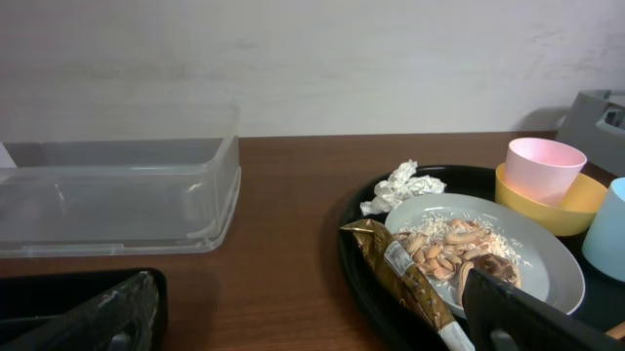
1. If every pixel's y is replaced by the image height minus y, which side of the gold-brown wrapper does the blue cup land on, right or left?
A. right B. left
A
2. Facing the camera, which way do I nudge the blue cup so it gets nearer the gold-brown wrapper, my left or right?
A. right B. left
A
